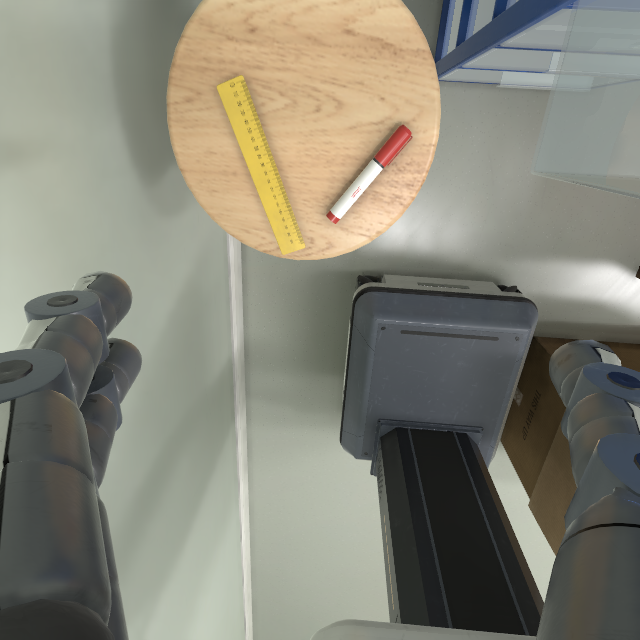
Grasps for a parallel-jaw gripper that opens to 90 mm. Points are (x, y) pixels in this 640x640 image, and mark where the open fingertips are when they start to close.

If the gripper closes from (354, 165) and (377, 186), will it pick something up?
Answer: Yes

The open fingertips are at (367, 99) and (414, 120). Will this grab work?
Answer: No

